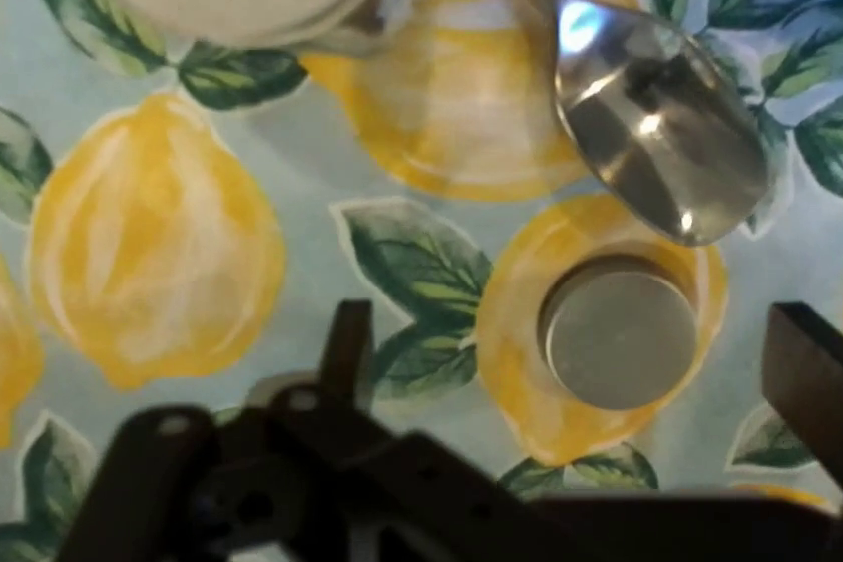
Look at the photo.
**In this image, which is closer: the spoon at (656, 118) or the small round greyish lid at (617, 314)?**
the spoon

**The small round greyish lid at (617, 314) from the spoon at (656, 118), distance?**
5.6 centimeters

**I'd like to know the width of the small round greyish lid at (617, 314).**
4.4 centimeters

